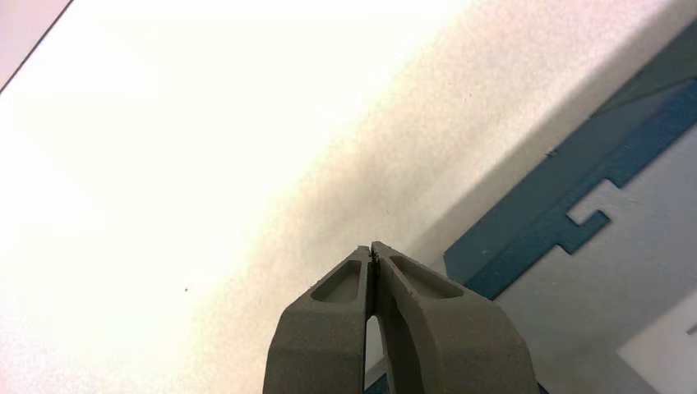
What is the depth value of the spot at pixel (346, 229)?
21.6 centimeters
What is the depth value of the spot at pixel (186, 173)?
23.7 centimeters
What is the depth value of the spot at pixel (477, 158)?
19.9 centimeters
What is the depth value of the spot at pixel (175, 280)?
24.4 centimeters
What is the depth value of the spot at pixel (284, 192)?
22.3 centimeters
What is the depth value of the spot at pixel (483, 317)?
7.9 centimeters
